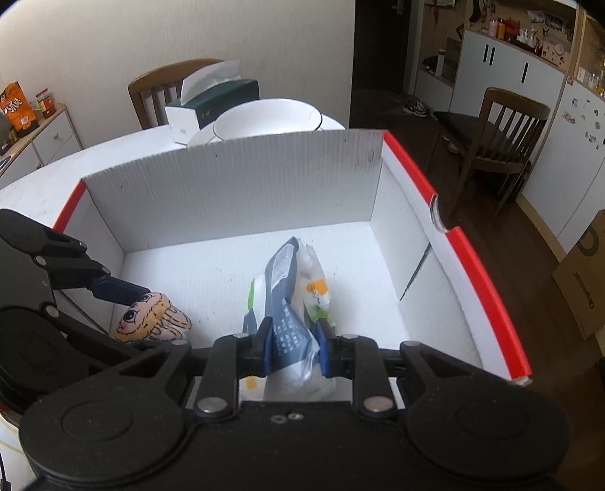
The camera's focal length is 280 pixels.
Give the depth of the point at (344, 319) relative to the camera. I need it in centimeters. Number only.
22.4

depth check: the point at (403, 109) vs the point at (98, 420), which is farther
point at (403, 109)

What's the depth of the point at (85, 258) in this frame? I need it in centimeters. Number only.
15.2

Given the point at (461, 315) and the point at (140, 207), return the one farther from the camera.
point at (140, 207)

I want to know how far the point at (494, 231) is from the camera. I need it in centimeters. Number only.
129.6

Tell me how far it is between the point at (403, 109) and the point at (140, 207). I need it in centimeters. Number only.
263.5

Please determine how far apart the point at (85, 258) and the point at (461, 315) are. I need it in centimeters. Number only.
23.9

